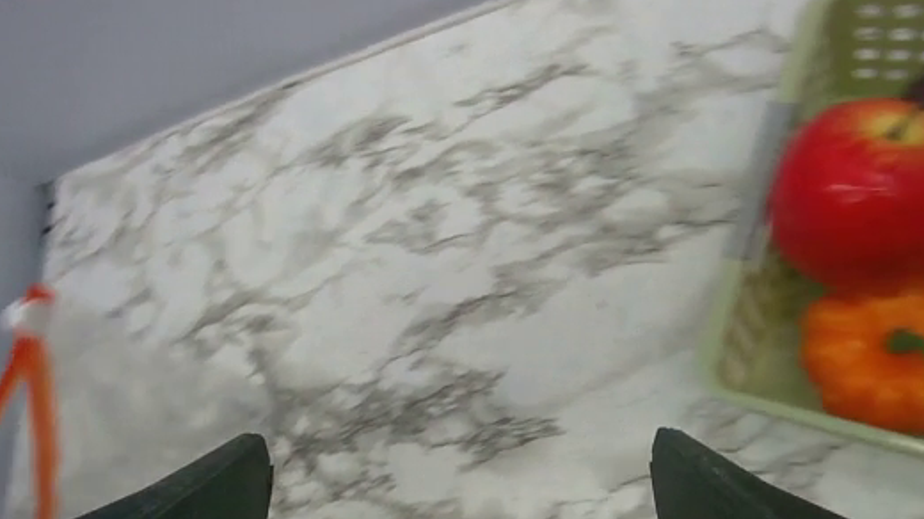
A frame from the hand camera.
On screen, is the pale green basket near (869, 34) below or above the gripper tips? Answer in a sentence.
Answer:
The pale green basket near (869, 34) appears above the gripper tips in the 2D image.
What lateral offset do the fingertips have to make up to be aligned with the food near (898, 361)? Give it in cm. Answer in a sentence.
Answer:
The lateral shift required before the jaws line up with the food near (898, 361) is 18.8 centimetres right.
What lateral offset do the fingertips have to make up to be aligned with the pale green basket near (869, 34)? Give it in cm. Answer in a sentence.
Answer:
The lateral shift required before the jaws line up with the pale green basket near (869, 34) is 20.1 centimetres right.
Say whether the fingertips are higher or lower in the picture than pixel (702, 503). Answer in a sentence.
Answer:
The fingertips are higher in the picture.
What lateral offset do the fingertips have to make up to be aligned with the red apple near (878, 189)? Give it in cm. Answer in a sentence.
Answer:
The lateral shift required before the jaws line up with the red apple near (878, 189) is 15.8 centimetres right.
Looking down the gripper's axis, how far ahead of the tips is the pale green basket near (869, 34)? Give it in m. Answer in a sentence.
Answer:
In the pointing direction, the distance still to close between the jaws and the pale green basket near (869, 34) is 0.265 metres.
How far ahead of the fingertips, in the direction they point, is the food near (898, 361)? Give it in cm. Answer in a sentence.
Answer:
Moving straight along its axis, the tool tip reaches the level of the food near (898, 361) after 11.3 centimetres.
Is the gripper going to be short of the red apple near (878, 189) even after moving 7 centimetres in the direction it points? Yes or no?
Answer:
yes
